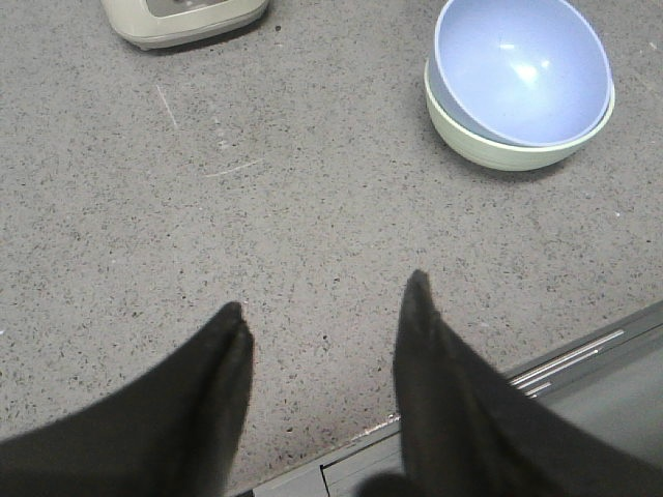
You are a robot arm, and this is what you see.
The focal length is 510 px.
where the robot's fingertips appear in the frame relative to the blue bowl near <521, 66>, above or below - below
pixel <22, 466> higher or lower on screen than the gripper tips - lower
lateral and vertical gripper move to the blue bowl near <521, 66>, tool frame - 0.16 meters to the right; 0.05 meters up
